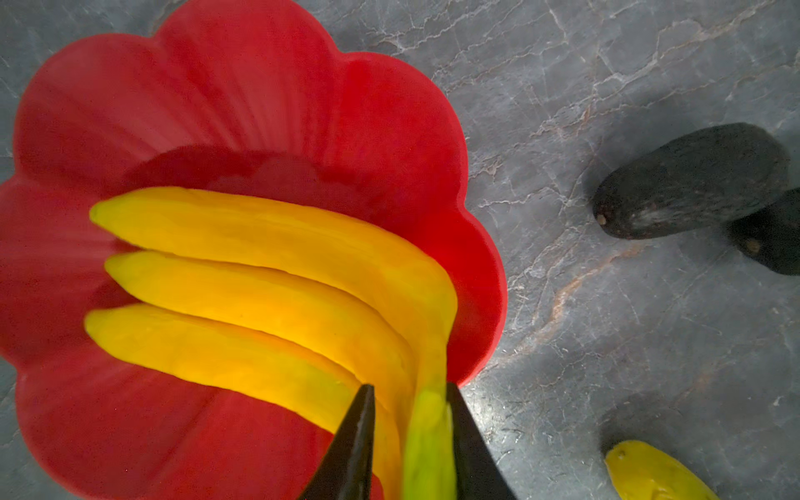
Question: Starting from the centre of the picture, which direction leads toward the red petalled fruit bowl at (231, 105), left or right?
Answer: Left

Question: Suppose the image were accidentally flipped top-to-bottom. On which side of centre would the yellow-green fruit at (648, 476) then be, right or left?
Answer: Right

Question: To line up the gripper with the yellow-green fruit at (648, 476), which way, left or right, should the gripper be moved in the camera's view?
Answer: Right

